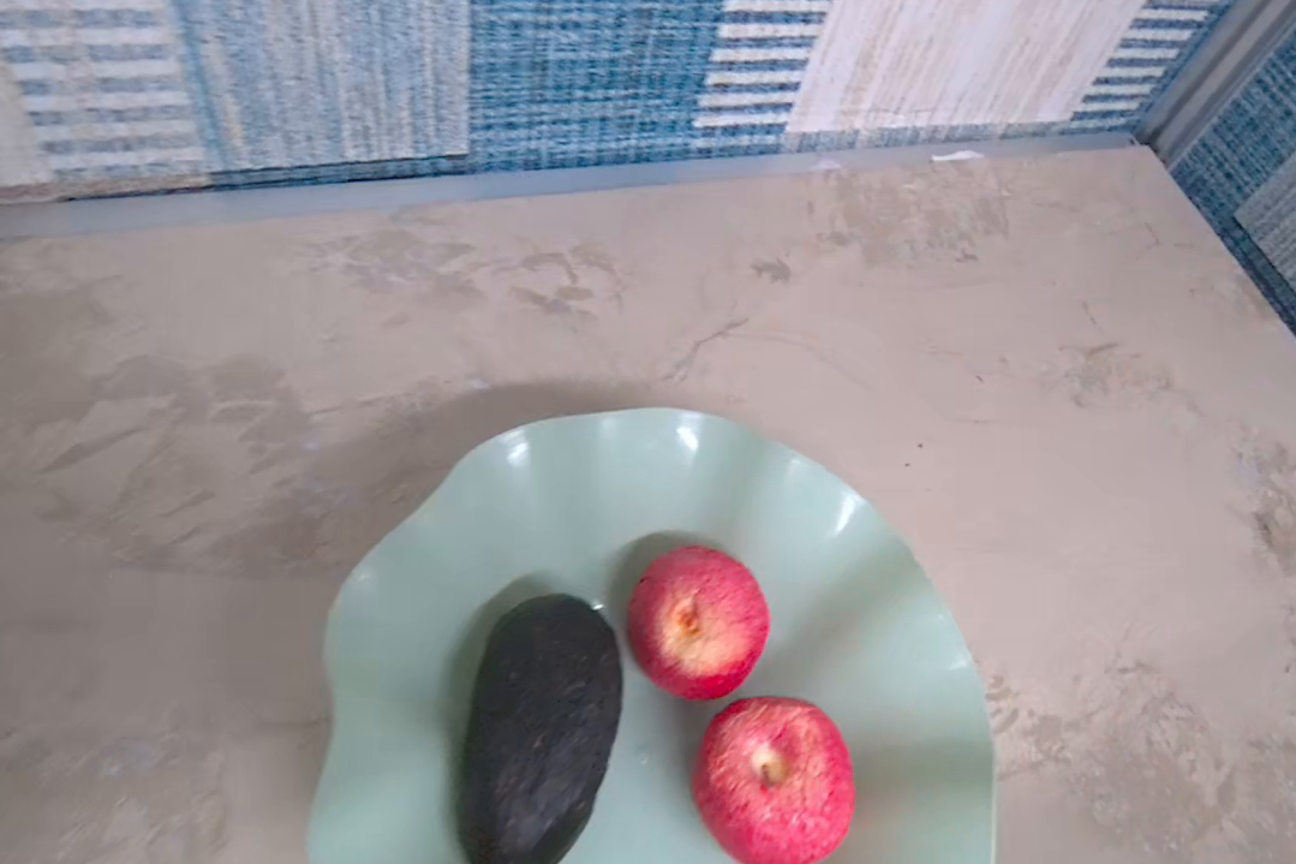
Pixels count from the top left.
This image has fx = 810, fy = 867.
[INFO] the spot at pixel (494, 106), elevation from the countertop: 1.7cm.
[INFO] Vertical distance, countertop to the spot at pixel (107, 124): 1.8cm.
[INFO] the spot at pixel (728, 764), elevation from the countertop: 4.3cm.
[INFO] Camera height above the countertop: 31.7cm.
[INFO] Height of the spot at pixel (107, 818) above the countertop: 0.0cm.
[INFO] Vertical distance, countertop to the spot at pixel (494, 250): 0.0cm.
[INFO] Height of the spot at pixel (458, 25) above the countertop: 6.1cm.
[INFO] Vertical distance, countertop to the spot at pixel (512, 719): 4.5cm.
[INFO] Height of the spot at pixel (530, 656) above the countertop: 4.9cm.
